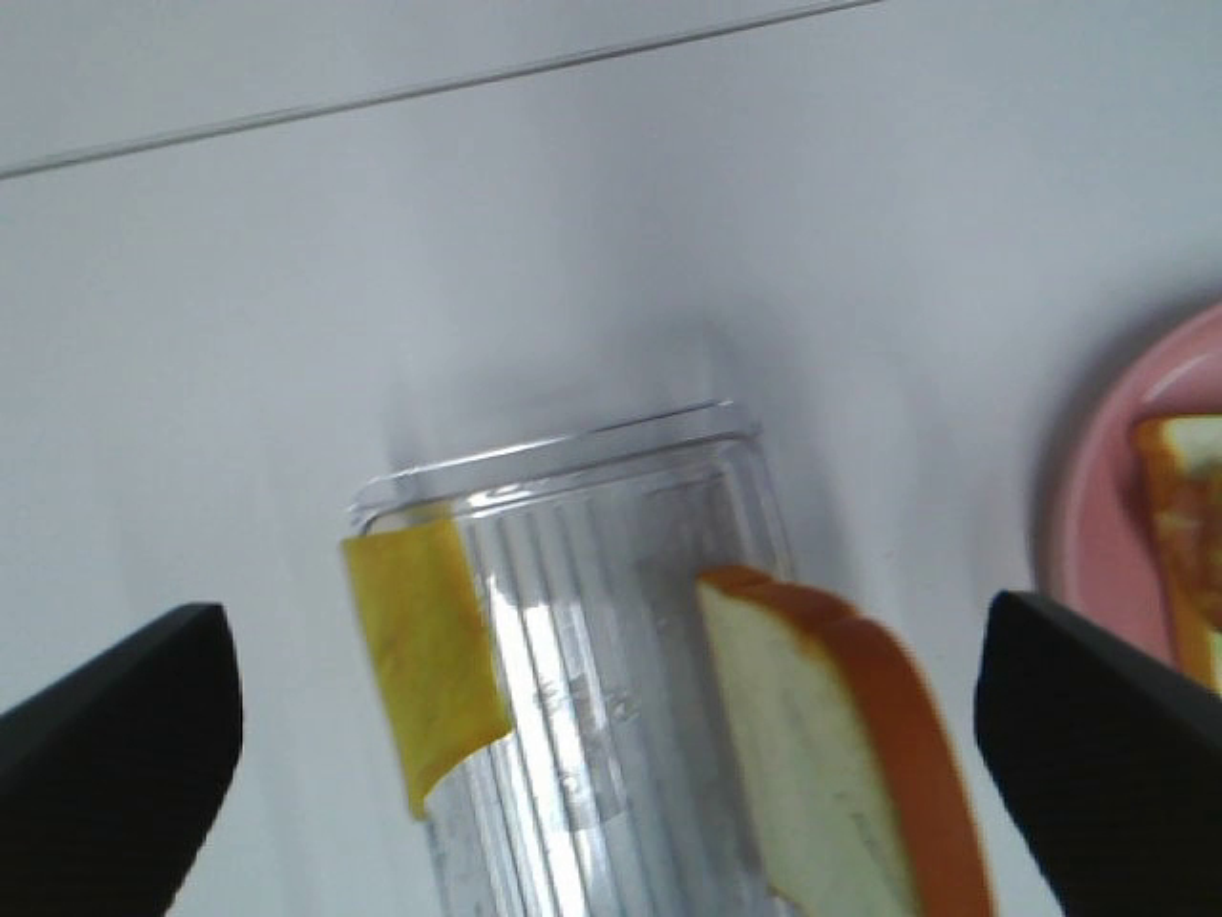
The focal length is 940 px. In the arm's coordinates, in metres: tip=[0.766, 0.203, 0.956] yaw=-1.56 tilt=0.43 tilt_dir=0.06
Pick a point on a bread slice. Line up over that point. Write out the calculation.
Bread slice: pixel (863, 826)
Where the gripper would land: (608, 544)
Error right in the picture: about 0.059 m
Error up in the picture: about -0.054 m
Picture right, in the arm's axes = (cos(yaw), sin(yaw)) = (cos(-1.56), sin(-1.56)) = (0.011, -1.000)
Picture up, in the arm's axes = (-sin(yaw), cos(yaw)) = (1.000, 0.011)
Move = error right * picture right + error up * picture up = 0.059 * (0.011, -1.000) + (-0.054) * (1.000, 0.011) = (-0.053, -0.060) m
Target = tip + move = (0.766, 0.203) + (-0.053, -0.060) = (0.713, 0.143) m
Distance to move = sqrt((-0.053)^2 + (-0.060)^2) = 0.080 m
Lined up before the move (within 0.02 m)? 0.080 >= 0.02, so no
